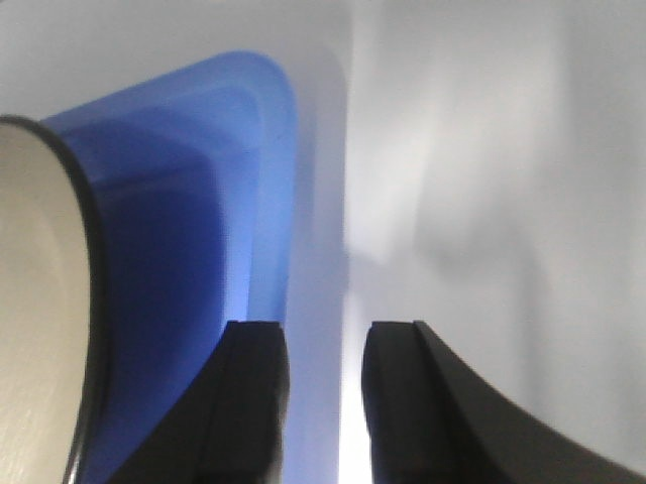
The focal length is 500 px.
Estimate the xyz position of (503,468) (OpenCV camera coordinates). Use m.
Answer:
(0.023, 0.030, 0.063)

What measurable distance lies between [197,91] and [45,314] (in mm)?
101

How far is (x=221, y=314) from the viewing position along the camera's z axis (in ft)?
0.679

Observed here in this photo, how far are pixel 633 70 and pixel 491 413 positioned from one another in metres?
0.130

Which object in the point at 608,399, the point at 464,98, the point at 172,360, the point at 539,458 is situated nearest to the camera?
the point at 539,458

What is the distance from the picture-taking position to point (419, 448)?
0.074 meters

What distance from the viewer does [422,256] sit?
0.170m

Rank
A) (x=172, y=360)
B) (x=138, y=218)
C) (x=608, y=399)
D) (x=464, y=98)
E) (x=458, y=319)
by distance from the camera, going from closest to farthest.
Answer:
(x=608, y=399)
(x=458, y=319)
(x=464, y=98)
(x=172, y=360)
(x=138, y=218)

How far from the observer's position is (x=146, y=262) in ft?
0.769

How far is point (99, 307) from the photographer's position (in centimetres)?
14.3

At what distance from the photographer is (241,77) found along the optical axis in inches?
7.18

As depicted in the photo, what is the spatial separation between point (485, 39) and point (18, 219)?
0.192 m

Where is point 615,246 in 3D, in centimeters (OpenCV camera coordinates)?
(8.3, 0.6, 14.2)

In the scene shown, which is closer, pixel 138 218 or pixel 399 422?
pixel 399 422

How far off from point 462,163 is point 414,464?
12.1 cm

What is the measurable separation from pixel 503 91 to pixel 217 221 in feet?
0.409

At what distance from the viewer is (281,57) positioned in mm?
233

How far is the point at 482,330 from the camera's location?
154 millimetres

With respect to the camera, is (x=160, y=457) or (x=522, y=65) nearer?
(x=160, y=457)

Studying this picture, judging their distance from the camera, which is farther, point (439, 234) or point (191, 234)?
point (191, 234)

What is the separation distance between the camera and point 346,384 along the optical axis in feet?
0.553

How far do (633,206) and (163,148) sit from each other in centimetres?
18.2

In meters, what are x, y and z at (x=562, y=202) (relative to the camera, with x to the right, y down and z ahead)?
(0.073, -0.007, 0.153)
